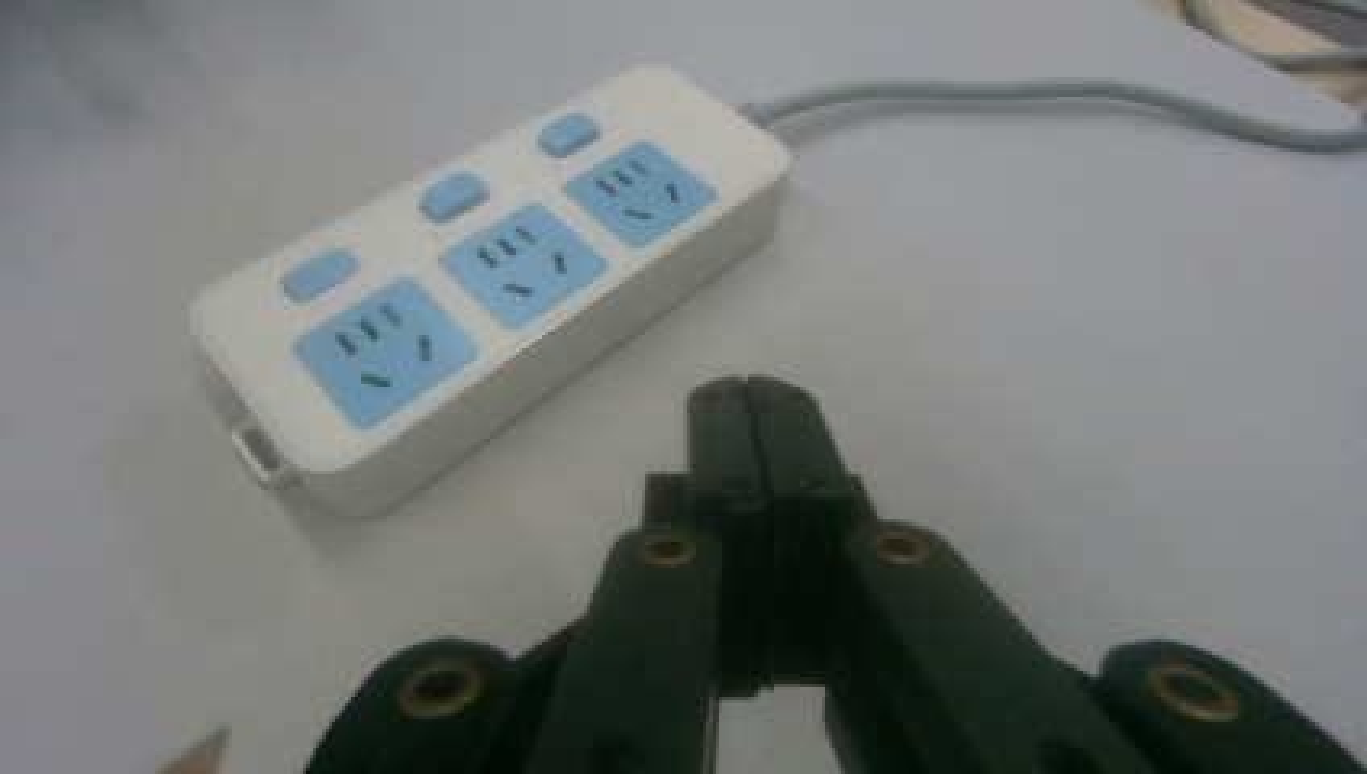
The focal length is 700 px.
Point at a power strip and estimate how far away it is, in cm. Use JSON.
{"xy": [411, 324], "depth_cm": 17.4}
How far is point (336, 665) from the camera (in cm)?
15.9
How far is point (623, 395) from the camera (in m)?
0.201
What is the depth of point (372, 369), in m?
0.167
